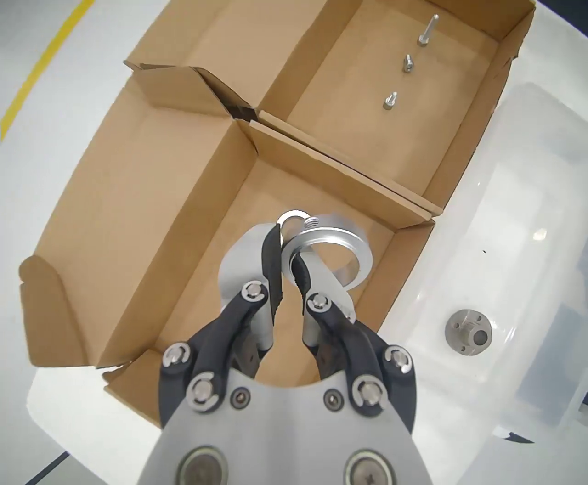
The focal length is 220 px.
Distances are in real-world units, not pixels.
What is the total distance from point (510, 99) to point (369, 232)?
27.8 cm

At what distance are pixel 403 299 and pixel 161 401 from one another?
10.87 inches

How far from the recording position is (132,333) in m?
0.243

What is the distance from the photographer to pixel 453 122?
0.896 ft

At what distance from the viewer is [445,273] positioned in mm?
268

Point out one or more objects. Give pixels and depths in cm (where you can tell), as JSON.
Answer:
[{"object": "flange", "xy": [467, 331], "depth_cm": 24.4}, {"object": "tray", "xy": [529, 183]}]

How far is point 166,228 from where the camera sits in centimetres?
22.7

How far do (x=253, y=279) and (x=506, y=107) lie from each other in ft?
1.371

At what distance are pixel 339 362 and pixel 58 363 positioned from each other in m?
0.305

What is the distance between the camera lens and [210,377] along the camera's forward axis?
0.061m

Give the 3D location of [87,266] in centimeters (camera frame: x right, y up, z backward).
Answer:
(-26.9, -2.7, -28.2)

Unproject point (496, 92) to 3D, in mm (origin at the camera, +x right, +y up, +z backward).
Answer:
(225, 165, -211)

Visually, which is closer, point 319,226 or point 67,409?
point 319,226

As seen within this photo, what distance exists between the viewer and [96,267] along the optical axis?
26.8 centimetres

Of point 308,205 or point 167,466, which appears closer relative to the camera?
point 167,466

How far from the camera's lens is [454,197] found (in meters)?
0.271

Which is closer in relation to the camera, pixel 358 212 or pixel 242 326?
pixel 242 326

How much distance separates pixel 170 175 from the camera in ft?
0.810
